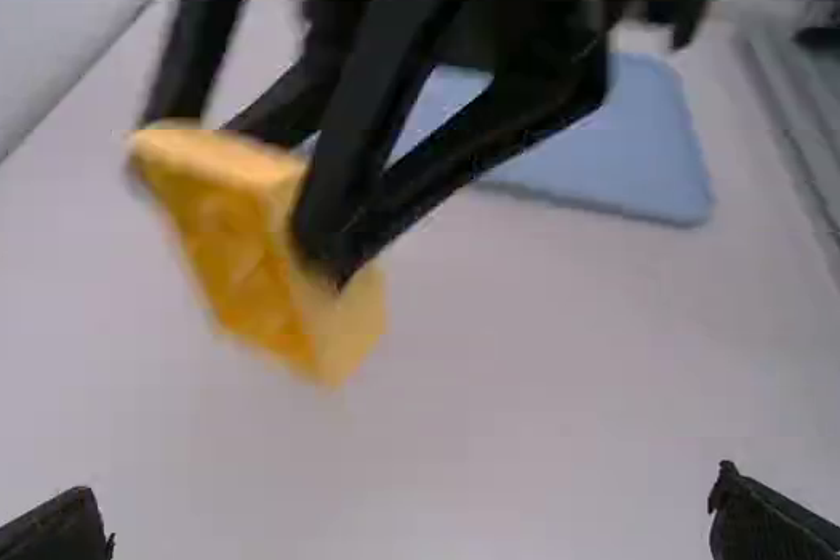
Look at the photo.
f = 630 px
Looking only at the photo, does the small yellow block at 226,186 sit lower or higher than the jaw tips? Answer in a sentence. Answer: In the photo, the small yellow block at 226,186 appears higher than the jaw tips.
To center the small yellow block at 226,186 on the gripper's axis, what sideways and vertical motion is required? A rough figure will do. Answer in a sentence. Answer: The alignment correction needed for the small yellow block at 226,186 in the end effector's frame is 3 cm to the left and 4 cm up.
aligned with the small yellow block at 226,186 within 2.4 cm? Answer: no
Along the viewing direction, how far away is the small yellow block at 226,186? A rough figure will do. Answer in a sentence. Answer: In this image, the depth of the small yellow block at 226,186 is roughly 10 cm.
